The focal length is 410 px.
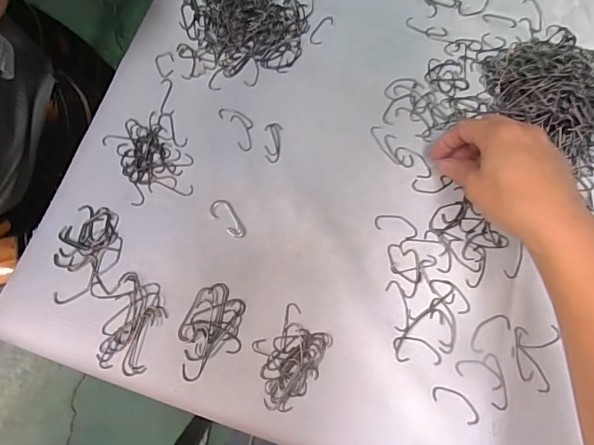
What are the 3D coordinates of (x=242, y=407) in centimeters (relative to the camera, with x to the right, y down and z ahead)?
(-4.1, 13.8, 30.8)

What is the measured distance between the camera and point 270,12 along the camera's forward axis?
1.302 feet

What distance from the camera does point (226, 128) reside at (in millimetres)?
368

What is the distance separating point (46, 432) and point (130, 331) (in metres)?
0.93

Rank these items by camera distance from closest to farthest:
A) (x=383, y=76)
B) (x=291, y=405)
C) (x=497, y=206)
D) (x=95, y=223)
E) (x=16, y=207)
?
(x=497, y=206)
(x=291, y=405)
(x=95, y=223)
(x=383, y=76)
(x=16, y=207)

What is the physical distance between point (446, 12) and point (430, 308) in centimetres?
29.0

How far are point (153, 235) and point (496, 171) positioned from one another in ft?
0.87

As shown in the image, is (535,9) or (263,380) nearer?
(263,380)

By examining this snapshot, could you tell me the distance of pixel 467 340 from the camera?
33.0 centimetres

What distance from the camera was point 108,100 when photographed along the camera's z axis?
374mm

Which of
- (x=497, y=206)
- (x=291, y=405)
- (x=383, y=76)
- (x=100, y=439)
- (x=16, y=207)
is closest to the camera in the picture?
(x=497, y=206)

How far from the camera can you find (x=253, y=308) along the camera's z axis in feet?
1.09

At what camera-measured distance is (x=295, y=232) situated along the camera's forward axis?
0.35 m

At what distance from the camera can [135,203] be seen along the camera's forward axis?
0.35 meters

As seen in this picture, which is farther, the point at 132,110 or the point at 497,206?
the point at 132,110

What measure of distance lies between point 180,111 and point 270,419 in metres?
0.27

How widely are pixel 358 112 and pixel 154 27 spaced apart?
213 millimetres

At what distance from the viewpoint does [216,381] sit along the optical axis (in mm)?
315

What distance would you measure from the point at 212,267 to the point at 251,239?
3.9 centimetres

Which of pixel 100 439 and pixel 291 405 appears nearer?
pixel 291 405

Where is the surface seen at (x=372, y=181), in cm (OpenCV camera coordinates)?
(6.6, -3.6, 36.1)

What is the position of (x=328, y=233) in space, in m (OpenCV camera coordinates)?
(0.026, 0.009, 0.346)

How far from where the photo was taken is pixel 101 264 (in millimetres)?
336
